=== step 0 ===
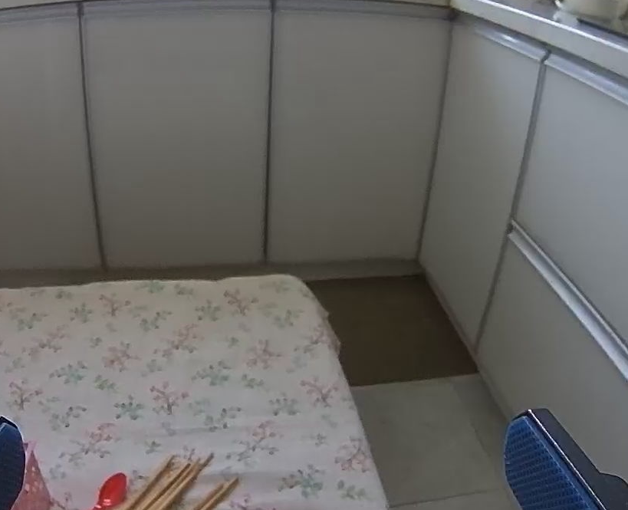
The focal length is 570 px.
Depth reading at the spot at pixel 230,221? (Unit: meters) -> ~1.302 meters.
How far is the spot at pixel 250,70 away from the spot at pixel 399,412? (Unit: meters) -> ~0.758 meters.
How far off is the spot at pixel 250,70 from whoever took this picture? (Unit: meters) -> ~1.132 meters.
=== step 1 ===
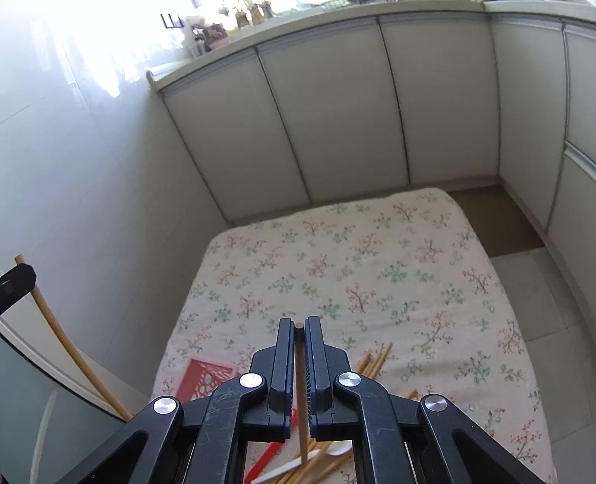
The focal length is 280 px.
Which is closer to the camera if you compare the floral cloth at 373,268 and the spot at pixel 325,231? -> The floral cloth at 373,268.
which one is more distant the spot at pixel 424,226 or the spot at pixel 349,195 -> The spot at pixel 349,195.
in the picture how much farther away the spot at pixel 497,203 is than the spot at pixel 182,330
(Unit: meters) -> ~0.392 meters.
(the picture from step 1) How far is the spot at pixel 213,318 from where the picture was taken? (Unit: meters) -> ~0.481 meters.
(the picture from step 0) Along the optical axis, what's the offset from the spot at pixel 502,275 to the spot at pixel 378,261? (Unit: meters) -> ~0.419 meters.
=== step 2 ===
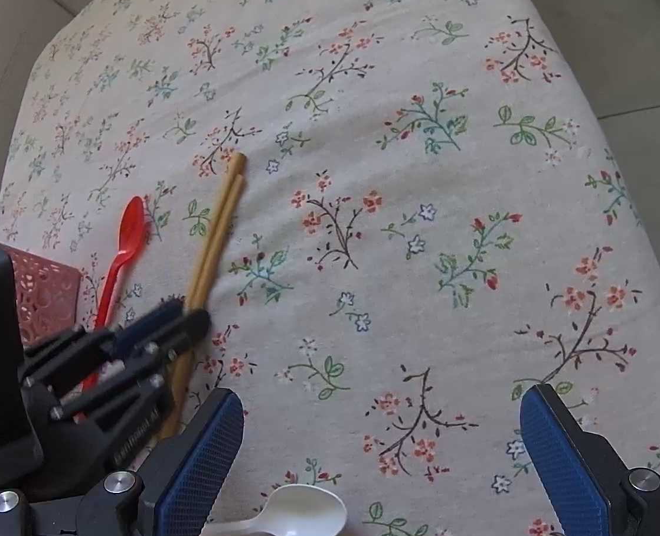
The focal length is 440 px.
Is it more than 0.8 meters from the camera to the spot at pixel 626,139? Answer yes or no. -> No.
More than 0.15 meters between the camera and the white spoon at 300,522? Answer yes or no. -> Yes.
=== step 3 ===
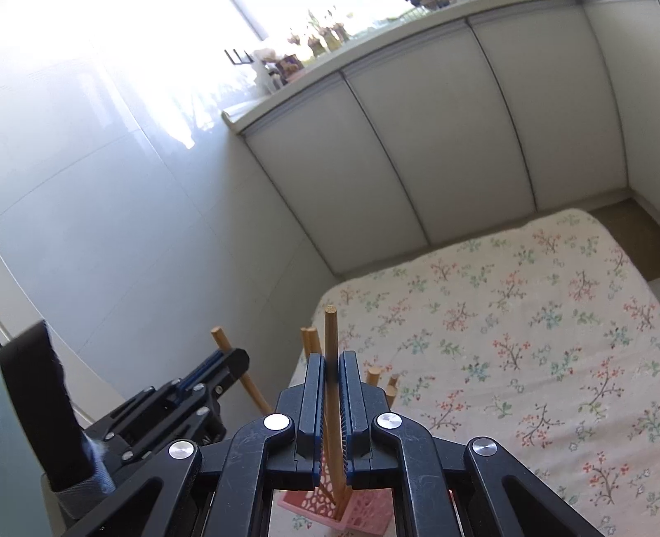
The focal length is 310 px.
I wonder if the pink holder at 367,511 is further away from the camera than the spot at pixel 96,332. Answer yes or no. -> No.
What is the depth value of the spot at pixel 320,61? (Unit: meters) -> ~1.151 meters.
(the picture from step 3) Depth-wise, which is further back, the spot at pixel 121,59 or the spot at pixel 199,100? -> The spot at pixel 199,100.
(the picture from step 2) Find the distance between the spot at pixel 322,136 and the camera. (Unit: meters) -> ~0.245 meters.
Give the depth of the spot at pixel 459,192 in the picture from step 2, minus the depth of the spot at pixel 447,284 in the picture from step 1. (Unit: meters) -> -0.177 meters.
